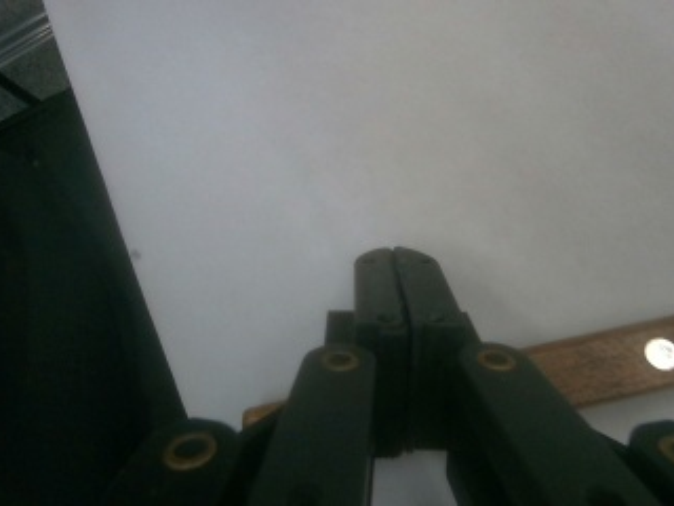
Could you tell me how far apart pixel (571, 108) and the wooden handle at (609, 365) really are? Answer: 0.068 metres
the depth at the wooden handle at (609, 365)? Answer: 0.086 metres
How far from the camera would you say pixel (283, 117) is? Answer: 0.134 metres
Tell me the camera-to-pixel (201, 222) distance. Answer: 0.129 metres
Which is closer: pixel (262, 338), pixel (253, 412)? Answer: pixel (253, 412)
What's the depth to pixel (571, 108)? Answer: 0.118 metres
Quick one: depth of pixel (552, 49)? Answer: 0.124 metres
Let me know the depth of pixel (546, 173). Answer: 0.114 metres
